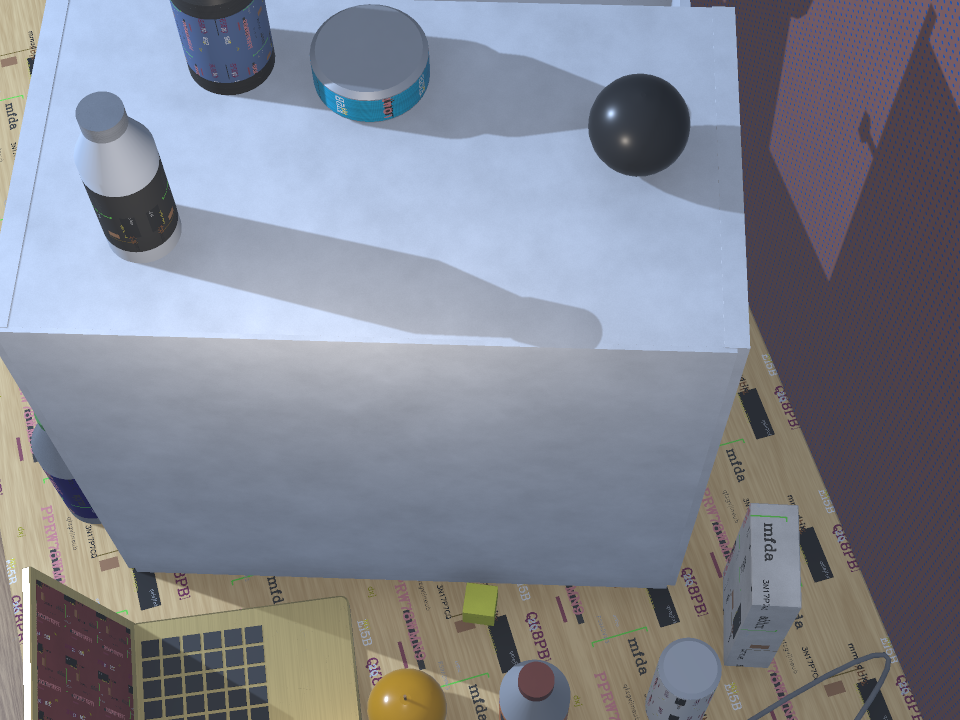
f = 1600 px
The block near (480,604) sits 1.47 m from the camera.
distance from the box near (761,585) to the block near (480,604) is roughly 0.28 m
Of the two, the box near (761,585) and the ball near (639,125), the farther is the box.
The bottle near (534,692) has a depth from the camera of 1.31 m.
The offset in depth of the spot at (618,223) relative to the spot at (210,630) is -0.36 m.
